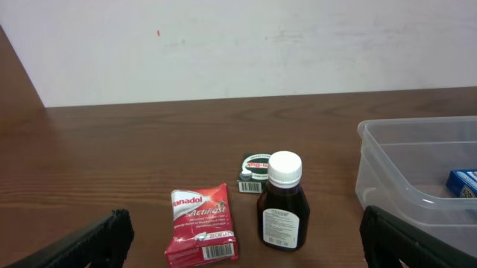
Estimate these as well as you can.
Query: Measure the width of the white cap from the image. I need it in millimeters.
Result: Around 29 millimetres.
Query: I want the one farther from the camera, the container at (414,149) or the red Panadol pack.
Result: The container.
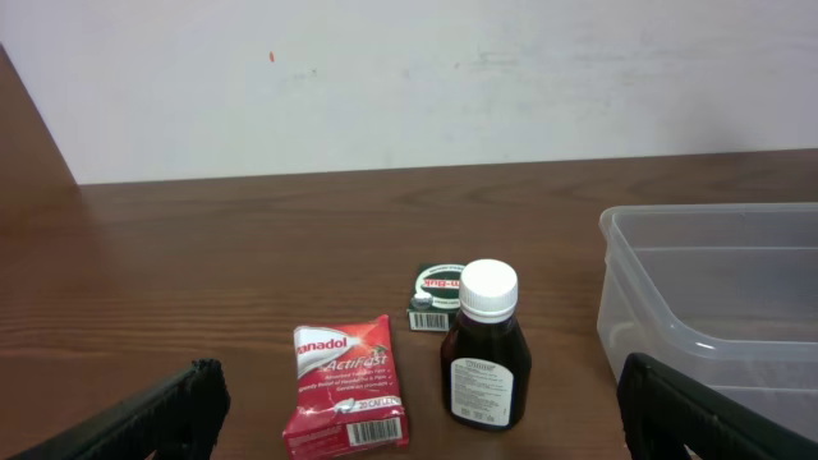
Query: I want the one farther from the camera, the small green box or the red Panadol pack.
Result: The small green box.
